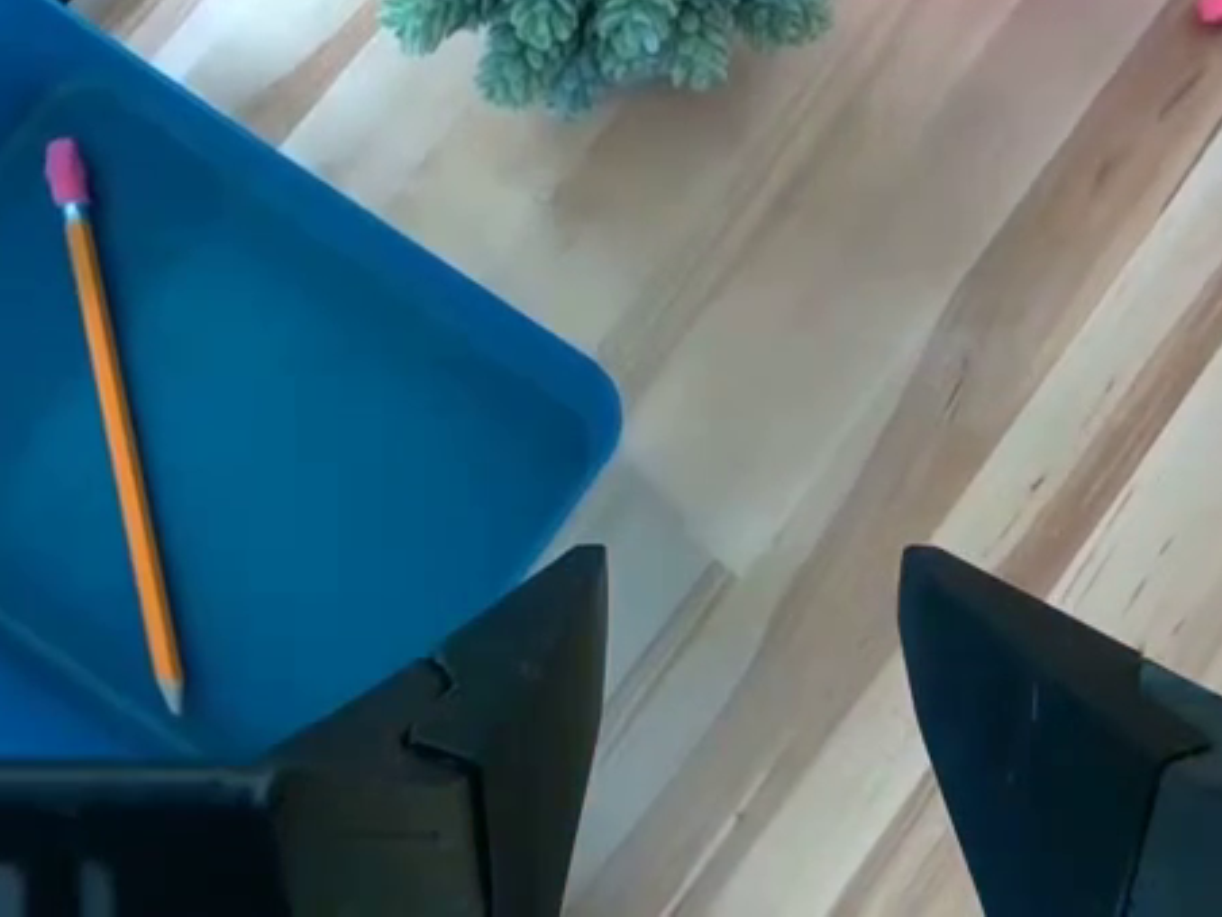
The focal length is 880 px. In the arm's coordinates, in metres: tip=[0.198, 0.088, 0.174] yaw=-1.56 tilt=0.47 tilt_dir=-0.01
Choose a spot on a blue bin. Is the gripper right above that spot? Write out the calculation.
Blue bin: at (379, 426)
Where the gripper would land: (715, 564)
Gap right in the picture ≈ -0.115 m
Gap up in the picture ≈ 0.046 m
Picture right, in the arm's axes = (cos(yaw), sin(yaw)) = (cos(-1.56), sin(-1.56)) = (0.011, -1.000)
Picture up, in the arm's axes = (-sin(yaw), cos(yaw)) = (1.000, 0.011)
Move = gap right × picture right + gap up × picture up = -0.115 × (0.011, -1.000) + 0.046 × (1.000, 0.011) = (0.045, 0.116) m
Target = tip + move = (0.198, 0.088) + (0.045, 0.116) = (0.243, 0.204) m
Length of the move = √(0.045² + 0.116²) = 0.124 m
Lined up (within 0.02 m)? 0.124 ≥ 0.02, so no
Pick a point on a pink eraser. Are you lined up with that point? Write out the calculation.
Pink eraser: at (68, 182)
Where the gripper would land: (715, 564)
Gap right in the picture ≈ -0.221 m
Gap up in the picture ≈ 0.129 m
Picture right, in the arm's axes = (cos(yaw), sin(yaw)) = (cos(-1.56), sin(-1.56)) = (0.011, -1.000)
Picture up, in the arm's axes = (-sin(yaw), cos(yaw)) = (1.000, 0.011)
Move = gap right × picture right + gap up × picture up = -0.221 × (0.011, -1.000) + 0.129 × (1.000, 0.011) = (0.127, 0.222) m
Target = tip + move = (0.198, 0.088) + (0.127, 0.222) = (0.325, 0.310) m
Length of the move = √(0.127² + 0.222²) = 0.256 m
Lined up (within 0.02 m)? 0.256 ≥ 0.02, so no
